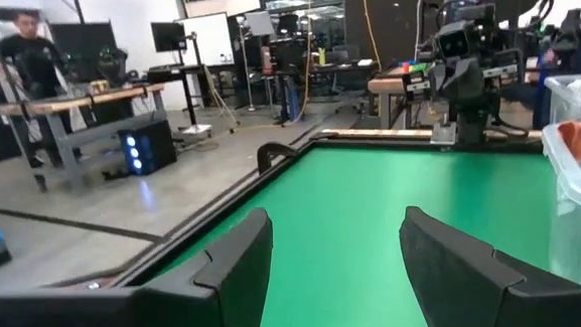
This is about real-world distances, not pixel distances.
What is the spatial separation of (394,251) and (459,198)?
0.176 metres

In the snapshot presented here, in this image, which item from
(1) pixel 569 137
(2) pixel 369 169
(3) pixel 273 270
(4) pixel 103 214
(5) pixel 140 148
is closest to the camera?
(1) pixel 569 137

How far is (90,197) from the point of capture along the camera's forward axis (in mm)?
3137

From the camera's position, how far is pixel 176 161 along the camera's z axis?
391.7 cm

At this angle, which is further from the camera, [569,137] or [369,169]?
[369,169]

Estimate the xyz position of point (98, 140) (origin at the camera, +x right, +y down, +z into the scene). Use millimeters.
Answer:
(-1933, -233, 3355)

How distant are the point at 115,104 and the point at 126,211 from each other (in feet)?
4.818

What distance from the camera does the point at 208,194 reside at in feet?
9.422

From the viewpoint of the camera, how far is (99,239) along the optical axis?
91.81 inches

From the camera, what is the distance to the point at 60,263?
6.903 ft

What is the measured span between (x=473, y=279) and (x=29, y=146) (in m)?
4.210

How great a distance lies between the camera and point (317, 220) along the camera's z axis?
0.484m

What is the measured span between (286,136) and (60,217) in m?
2.616

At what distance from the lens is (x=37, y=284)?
190.9cm

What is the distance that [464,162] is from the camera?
0.620m

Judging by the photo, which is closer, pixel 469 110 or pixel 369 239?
pixel 369 239

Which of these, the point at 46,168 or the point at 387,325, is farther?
the point at 46,168

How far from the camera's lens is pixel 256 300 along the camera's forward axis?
3.29 inches

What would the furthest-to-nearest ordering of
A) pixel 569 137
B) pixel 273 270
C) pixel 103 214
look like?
pixel 103 214
pixel 273 270
pixel 569 137

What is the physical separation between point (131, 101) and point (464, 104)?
380.2 cm

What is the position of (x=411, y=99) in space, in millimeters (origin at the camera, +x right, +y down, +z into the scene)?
(222, -118, 587)

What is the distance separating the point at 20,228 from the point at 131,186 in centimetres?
90.5

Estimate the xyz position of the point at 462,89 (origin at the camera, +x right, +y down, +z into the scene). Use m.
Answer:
(0.269, -0.116, 0.496)
